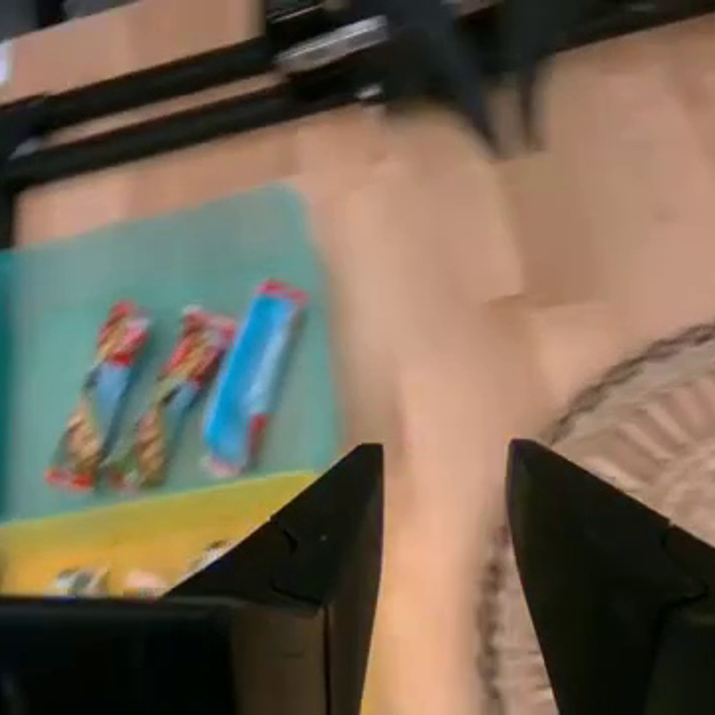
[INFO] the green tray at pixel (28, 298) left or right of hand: left
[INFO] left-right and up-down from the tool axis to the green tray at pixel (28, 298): left: 25.9 centimetres / down: 5.9 centimetres
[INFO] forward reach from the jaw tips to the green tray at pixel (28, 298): 35.9 centimetres
